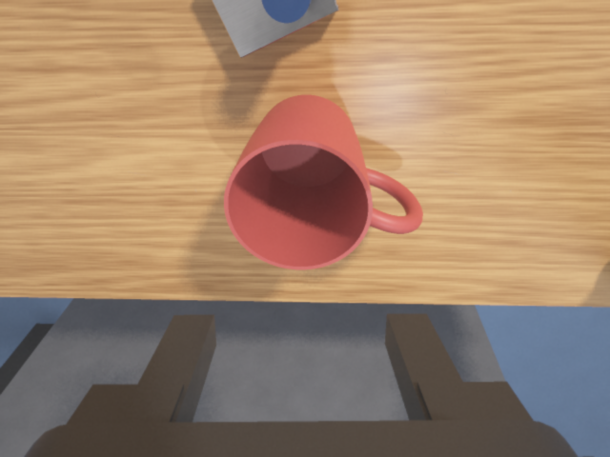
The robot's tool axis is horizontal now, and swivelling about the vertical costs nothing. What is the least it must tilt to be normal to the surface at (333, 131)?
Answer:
approximately 1 degree
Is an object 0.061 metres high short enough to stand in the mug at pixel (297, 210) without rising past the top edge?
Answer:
yes
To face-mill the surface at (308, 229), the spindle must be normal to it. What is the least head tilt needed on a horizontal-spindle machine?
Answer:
approximately 2 degrees
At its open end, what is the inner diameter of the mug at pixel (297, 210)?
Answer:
approximately 0.070 metres
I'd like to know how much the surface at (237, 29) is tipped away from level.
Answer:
approximately 0 degrees
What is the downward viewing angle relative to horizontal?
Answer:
approximately 58 degrees
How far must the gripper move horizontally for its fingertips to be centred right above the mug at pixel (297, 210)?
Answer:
approximately 0.007 metres
